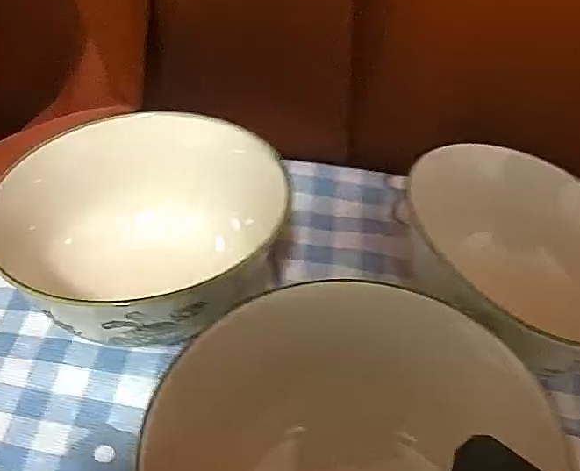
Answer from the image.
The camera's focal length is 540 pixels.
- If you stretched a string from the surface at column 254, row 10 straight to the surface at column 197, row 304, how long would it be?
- ~6.7 inches
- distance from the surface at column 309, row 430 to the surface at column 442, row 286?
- ~3.0 inches
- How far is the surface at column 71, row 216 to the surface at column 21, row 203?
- ~1.1 inches
